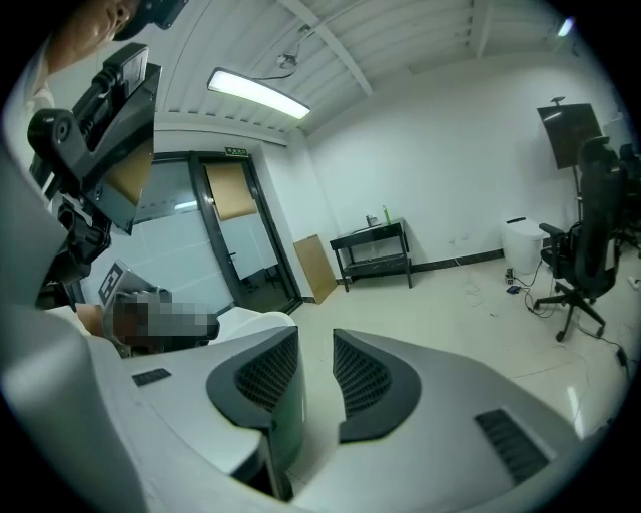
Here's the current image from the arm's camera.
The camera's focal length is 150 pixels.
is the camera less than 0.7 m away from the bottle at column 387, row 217 no
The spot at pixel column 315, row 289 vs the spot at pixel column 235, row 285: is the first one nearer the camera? no
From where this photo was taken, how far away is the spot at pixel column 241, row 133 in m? 1.64
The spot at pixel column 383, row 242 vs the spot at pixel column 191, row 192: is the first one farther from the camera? yes
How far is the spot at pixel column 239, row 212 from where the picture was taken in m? 1.87
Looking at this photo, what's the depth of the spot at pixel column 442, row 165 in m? 1.39
